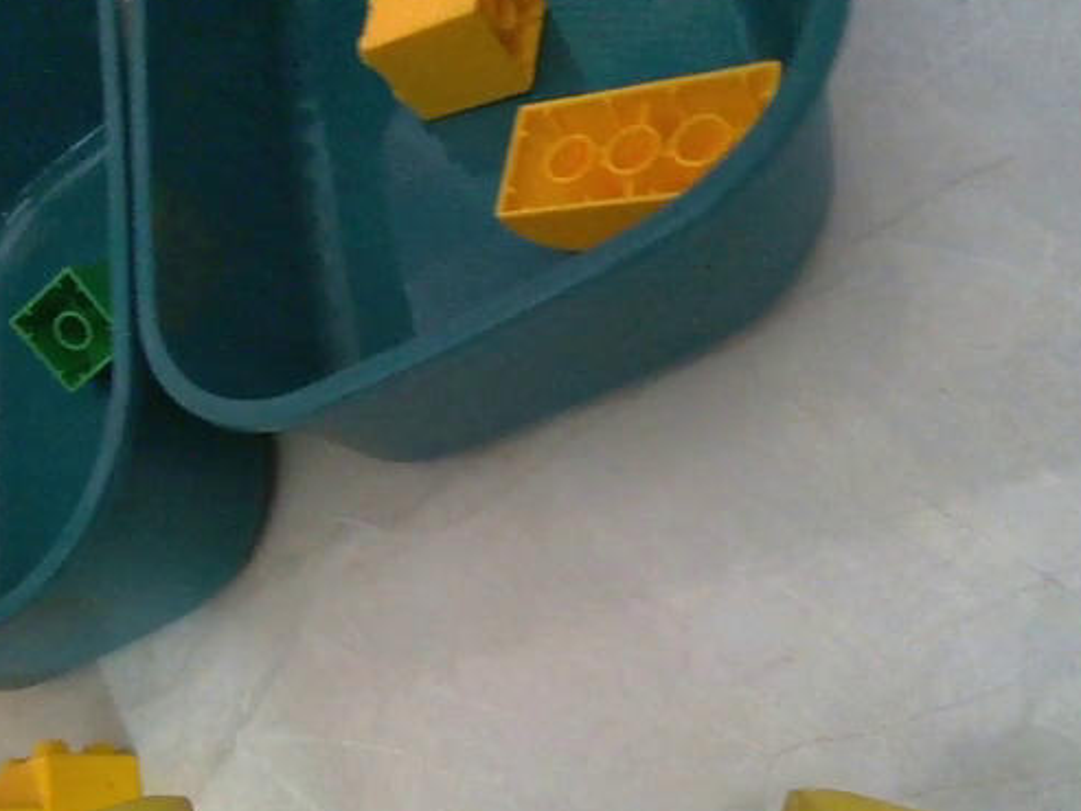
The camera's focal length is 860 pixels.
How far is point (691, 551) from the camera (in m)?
0.191
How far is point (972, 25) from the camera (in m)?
0.191
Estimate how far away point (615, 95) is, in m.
0.202
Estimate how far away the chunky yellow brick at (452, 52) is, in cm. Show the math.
Real span: about 5.0 cm
Endpoints: (360, 52), (538, 52)
Apparent span = 538 - 360 = 178 px
Distance from the camera = focal length * real span / apparent span = 860 * 5.0 / 178 = 24.2 cm
